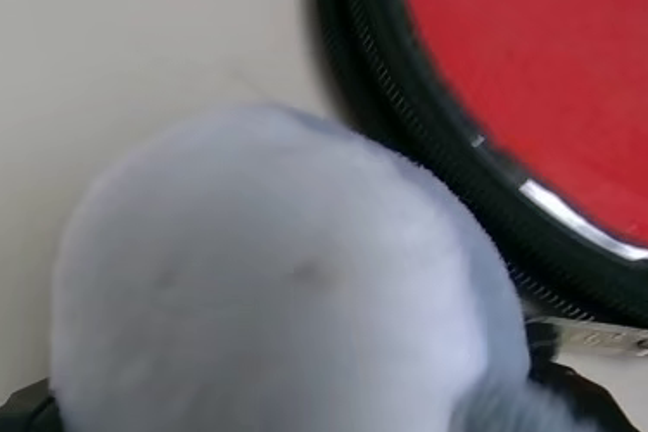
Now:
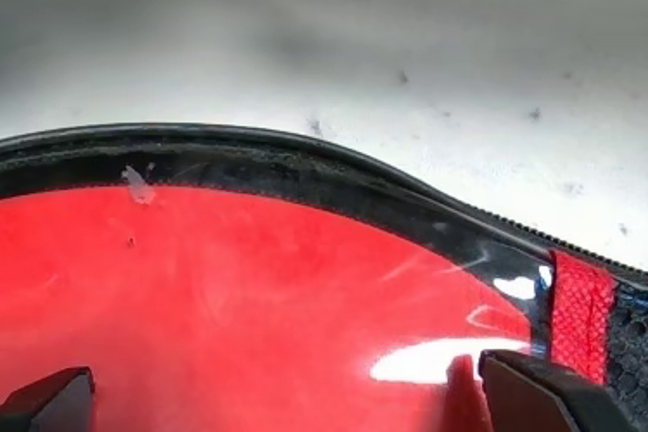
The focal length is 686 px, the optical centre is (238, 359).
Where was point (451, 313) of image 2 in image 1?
out of view
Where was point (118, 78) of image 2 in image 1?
out of view
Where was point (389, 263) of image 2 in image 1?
out of view
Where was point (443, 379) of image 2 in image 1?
out of view
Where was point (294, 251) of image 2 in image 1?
out of view
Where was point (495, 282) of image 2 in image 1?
out of view
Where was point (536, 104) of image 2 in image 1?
out of view
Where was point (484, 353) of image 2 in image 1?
out of view
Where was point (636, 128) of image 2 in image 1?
out of view
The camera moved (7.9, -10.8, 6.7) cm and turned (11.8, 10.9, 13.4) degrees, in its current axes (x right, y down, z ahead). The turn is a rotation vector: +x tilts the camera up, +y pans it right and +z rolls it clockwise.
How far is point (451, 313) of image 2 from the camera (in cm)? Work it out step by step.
In image 1: out of view, so can't triangulate
Depth ≈ 13.6 cm
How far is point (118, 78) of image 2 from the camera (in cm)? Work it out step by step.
In image 1: out of view, so can't triangulate
Depth ≈ 17.8 cm
